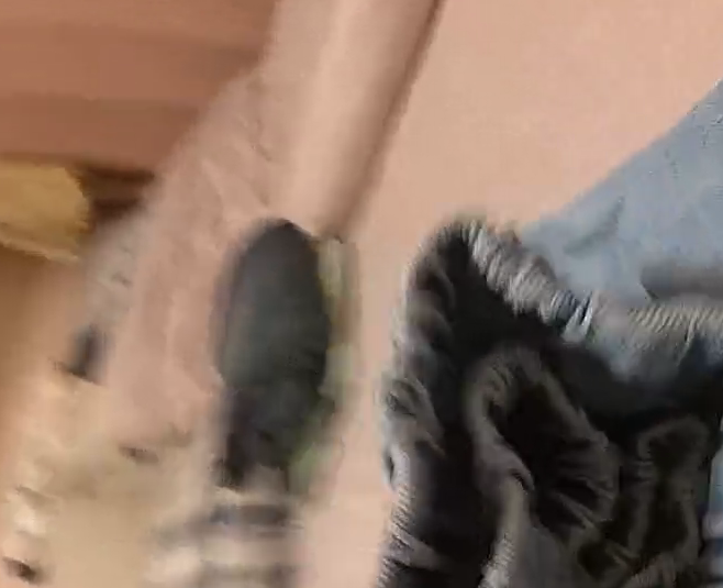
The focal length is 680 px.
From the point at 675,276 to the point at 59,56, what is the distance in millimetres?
1581

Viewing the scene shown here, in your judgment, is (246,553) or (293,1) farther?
(293,1)

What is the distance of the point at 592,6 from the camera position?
0.826ft

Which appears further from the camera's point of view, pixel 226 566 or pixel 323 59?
pixel 226 566

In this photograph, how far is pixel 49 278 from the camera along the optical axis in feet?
5.497

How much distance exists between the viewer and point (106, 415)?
3.475 ft

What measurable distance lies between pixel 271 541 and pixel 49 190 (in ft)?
3.719

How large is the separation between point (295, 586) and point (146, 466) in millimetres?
544

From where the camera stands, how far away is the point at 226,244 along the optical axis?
109.2cm

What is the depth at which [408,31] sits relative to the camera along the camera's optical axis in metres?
0.559

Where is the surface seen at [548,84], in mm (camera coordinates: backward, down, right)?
(-283, -94, 77)

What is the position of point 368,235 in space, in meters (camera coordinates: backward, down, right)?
(-0.611, -0.052, 0.005)

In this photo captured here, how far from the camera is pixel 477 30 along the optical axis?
0.404 m

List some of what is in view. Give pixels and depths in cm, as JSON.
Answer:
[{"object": "striped cloth", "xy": [224, 570], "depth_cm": 76.4}]

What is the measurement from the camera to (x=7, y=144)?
1536mm

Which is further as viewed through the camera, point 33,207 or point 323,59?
point 33,207

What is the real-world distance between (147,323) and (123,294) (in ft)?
0.461

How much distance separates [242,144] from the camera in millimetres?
1175
